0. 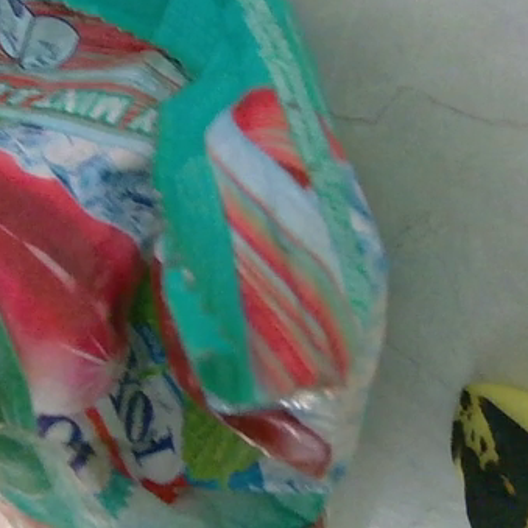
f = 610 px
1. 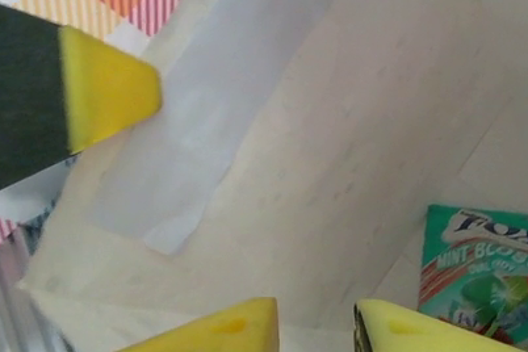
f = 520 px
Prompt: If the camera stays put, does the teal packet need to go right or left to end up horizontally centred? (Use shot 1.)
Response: left

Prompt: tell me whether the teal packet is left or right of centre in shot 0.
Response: left

